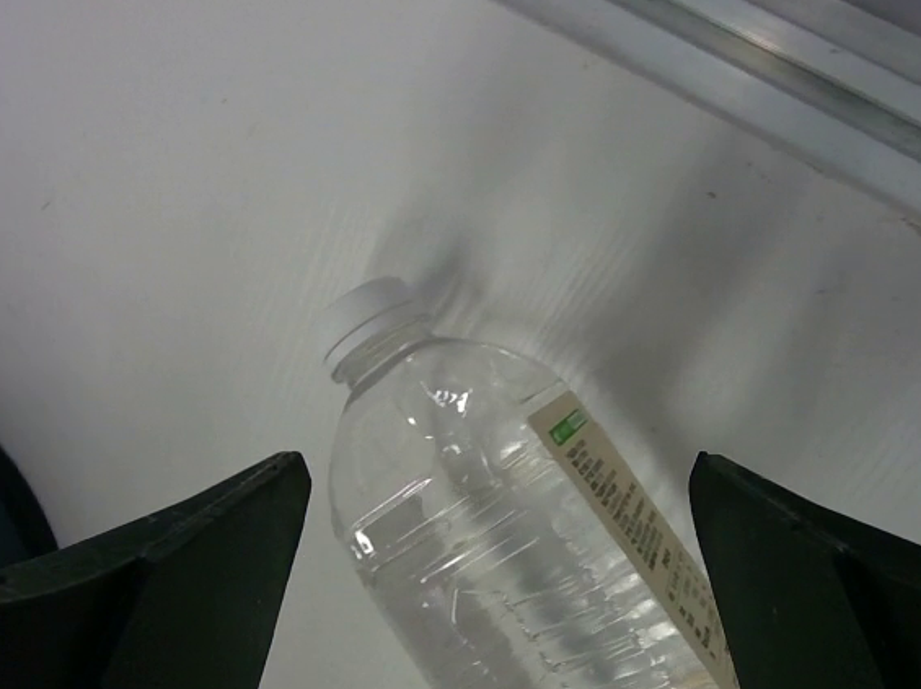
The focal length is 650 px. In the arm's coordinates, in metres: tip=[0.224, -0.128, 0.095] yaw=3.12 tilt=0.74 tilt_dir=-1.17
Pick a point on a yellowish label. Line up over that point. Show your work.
Yellowish label: at (577, 443)
Where the gripper would land: (551, 413)
Error right in the image: about 0.007 m
Error up in the image: about -0.010 m
Image right, in the arm's axes = (cos(yaw), sin(yaw)) = (cos(3.12), sin(3.12)) = (-1.000, 0.022)
Image up, in the arm's axes = (-sin(yaw), cos(yaw)) = (-0.022, -1.000)
Move = error right * image right + error up * image up = 0.007 * (-1.000, 0.022) + (-0.010) * (-0.022, -1.000) = (-0.007, 0.010) m
Goal = tip + move = (0.224, -0.128) + (-0.007, 0.010) = (0.217, -0.118) m
Length of the move = sqrt((-0.007)^2 + 0.010^2) = 0.012 m
Lined up to begin with (within 0.02 m)? 0.012 < 0.02, so yes
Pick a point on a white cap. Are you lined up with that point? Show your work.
White cap: at (378, 305)
Where the gripper would land: (551, 413)
Error right in the image: about -0.060 m
Error up in the image: about 0.030 m
Image right, in the arm's axes = (cos(yaw), sin(yaw)) = (cos(3.12), sin(3.12)) = (-1.000, 0.022)
Image up, in the arm's axes = (-sin(yaw), cos(yaw)) = (-0.022, -1.000)
Move = error right * image right + error up * image up = -0.060 * (-1.000, 0.022) + 0.030 * (-0.022, -1.000) = (0.059, -0.031) m
Goal = tip + move = (0.224, -0.128) + (0.059, -0.031) = (0.283, -0.159) m
Length of the move = sqrt(0.059^2 + (-0.031)^2) = 0.067 m
Lined up (within 0.02 m)? 0.067 >= 0.02, so no
